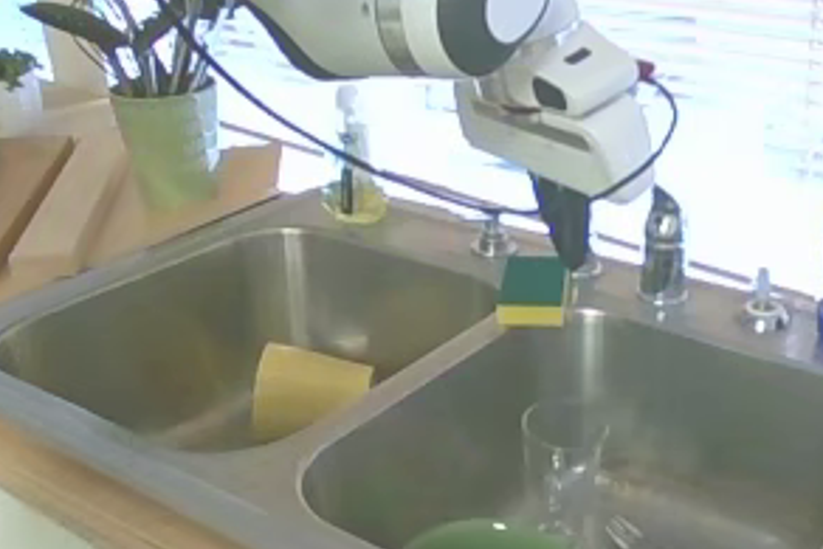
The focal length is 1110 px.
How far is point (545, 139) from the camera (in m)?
0.832
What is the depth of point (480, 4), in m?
0.671
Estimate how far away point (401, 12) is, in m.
0.675
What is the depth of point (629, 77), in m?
0.775
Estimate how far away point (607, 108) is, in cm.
77.5
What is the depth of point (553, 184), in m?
0.875
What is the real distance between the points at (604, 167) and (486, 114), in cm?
14.8
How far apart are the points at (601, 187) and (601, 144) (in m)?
0.044
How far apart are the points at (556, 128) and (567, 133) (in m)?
0.013
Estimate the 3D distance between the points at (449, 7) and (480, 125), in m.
0.241
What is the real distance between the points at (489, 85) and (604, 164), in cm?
10.4
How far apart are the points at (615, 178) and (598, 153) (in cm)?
2.3
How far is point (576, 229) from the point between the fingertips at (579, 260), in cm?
4.4
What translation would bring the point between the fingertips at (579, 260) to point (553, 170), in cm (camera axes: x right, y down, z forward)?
-2.3, -6.7, -8.7
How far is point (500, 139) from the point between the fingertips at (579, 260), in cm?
12.4
